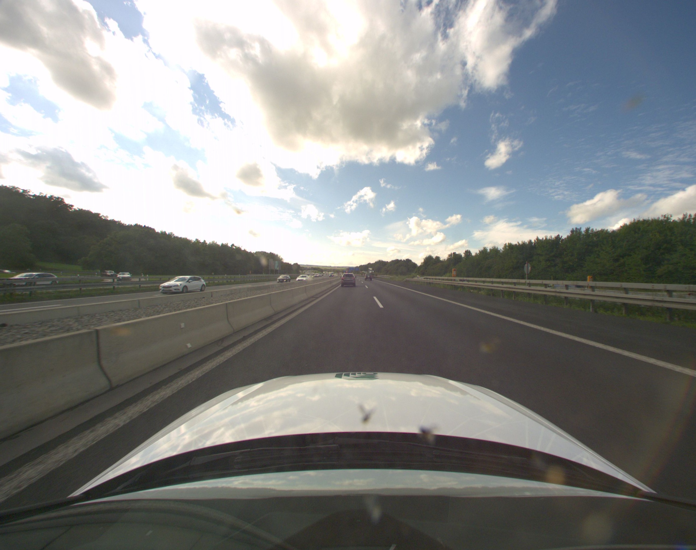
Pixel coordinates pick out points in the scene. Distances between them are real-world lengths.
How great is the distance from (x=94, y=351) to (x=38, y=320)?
2.79 metres

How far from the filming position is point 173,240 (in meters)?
75.4

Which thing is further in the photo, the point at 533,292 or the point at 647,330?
the point at 533,292

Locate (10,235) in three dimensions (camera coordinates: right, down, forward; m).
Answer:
(-101.64, -11.01, 77.31)

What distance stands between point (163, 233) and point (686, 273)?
109 metres

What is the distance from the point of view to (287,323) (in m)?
8.26

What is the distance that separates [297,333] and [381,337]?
2235 mm

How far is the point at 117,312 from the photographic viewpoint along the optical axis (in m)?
6.12

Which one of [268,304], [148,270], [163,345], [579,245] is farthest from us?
[148,270]

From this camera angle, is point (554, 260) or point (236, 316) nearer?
point (236, 316)

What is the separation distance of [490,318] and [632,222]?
201 feet

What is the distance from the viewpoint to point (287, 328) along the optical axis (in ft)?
24.8

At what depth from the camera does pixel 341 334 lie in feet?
22.0

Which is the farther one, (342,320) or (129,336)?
(342,320)

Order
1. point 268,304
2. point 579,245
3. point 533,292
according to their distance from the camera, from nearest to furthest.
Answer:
point 268,304 → point 533,292 → point 579,245

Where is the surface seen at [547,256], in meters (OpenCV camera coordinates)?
(43.41, -3.64, 58.25)

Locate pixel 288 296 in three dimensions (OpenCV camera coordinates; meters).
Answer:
(-3.28, 1.18, 13.32)

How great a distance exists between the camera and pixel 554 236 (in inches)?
2331

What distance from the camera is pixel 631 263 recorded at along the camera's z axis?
43687 mm

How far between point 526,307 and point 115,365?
13.3 meters

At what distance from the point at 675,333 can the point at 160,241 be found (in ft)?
290

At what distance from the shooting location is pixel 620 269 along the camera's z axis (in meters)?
44.8

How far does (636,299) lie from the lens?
8863 millimetres
